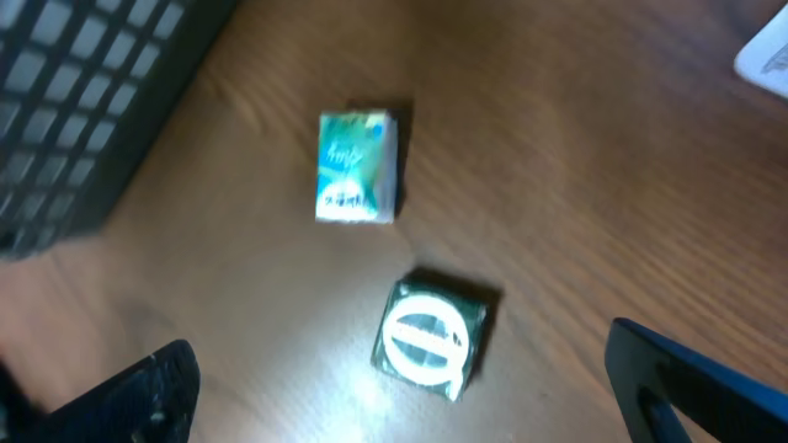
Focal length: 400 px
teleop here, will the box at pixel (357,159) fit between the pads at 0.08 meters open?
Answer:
yes
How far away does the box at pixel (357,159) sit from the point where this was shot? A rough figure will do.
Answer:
10 inches
